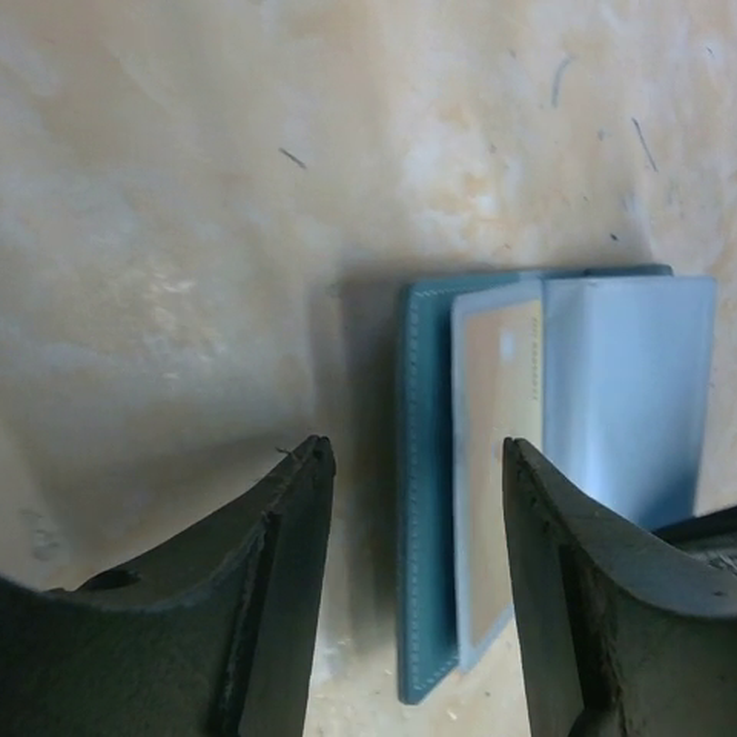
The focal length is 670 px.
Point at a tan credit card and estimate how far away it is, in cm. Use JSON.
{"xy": [498, 392], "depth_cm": 17.5}
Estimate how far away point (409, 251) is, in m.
0.172
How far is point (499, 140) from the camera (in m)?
0.191
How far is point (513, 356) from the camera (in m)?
0.182
